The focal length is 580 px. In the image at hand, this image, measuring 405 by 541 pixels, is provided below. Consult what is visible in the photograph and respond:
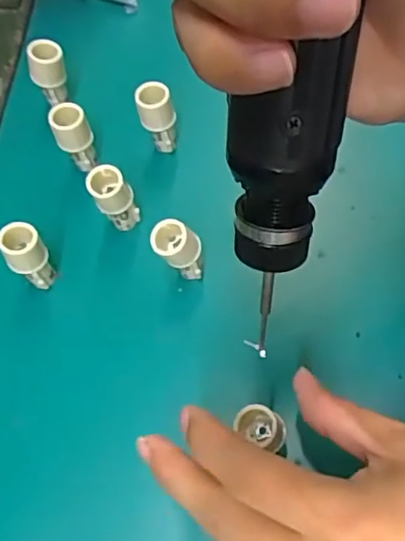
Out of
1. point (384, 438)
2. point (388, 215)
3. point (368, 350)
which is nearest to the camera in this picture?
point (384, 438)

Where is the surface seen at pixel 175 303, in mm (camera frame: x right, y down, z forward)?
(-14, 19, 319)

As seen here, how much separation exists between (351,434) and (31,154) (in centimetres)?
26.6

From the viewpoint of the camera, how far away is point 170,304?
32.0cm

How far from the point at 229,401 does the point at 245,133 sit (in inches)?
6.93

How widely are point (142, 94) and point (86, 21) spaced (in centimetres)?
12.3

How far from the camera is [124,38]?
422 mm

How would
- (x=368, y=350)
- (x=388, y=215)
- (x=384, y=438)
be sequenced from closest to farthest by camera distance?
(x=384, y=438)
(x=368, y=350)
(x=388, y=215)

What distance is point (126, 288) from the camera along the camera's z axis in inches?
13.02

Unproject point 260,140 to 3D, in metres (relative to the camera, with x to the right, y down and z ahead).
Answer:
(0.016, -0.035, 0.157)

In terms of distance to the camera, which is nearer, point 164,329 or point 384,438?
point 384,438

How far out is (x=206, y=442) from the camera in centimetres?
20.1

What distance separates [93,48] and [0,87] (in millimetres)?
66

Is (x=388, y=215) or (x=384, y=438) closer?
(x=384, y=438)

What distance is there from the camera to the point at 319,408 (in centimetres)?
22.1

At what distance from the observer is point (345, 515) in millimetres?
166

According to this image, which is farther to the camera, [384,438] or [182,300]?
[182,300]

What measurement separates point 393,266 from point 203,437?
6.78 inches

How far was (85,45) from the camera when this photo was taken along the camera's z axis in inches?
16.18

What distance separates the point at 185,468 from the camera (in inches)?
8.26

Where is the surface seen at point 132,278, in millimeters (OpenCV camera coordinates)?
(-39, 5, 333)

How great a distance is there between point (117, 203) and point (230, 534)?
0.608ft

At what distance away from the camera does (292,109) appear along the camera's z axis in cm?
15.0
